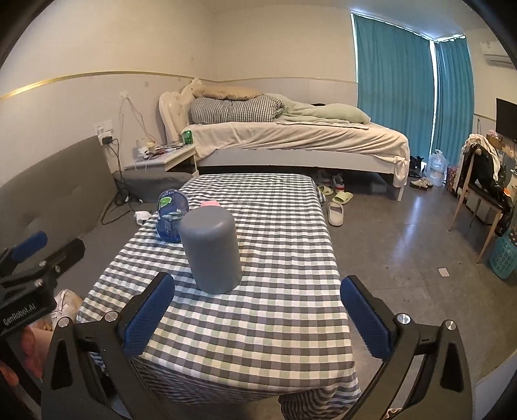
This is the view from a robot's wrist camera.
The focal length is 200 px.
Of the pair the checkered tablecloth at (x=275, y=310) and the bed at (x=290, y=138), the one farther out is the bed.
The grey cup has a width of 2.6 inches.
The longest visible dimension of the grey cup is 4.6 inches.
